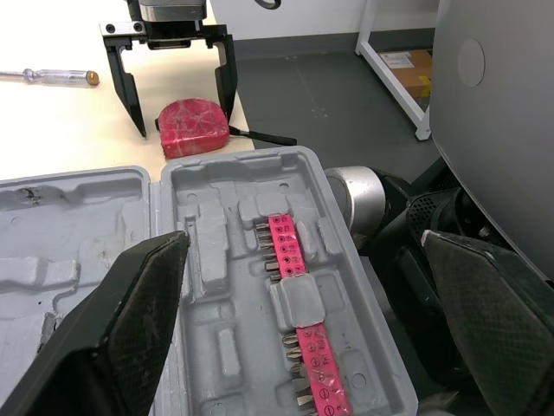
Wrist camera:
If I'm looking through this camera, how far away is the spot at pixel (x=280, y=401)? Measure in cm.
17 cm
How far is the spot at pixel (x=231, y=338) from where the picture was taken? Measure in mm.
186 mm
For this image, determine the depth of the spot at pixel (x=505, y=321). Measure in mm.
66 mm
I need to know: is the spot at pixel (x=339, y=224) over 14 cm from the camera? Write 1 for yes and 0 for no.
1
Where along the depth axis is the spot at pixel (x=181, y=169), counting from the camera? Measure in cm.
25 cm
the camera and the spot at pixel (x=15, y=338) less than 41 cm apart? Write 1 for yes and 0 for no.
1
